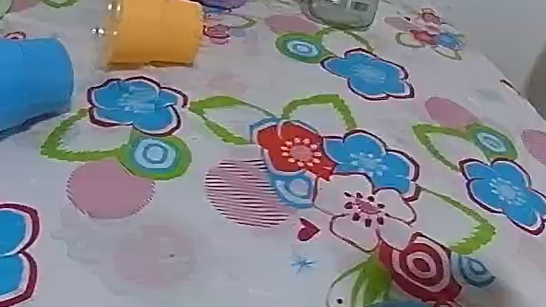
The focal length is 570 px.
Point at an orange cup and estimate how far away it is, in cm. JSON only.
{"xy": [144, 29], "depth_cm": 42.8}
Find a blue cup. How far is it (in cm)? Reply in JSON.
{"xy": [6, 83], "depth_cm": 34.4}
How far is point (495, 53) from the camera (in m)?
0.793
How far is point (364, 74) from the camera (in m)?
0.498
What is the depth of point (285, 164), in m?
0.380
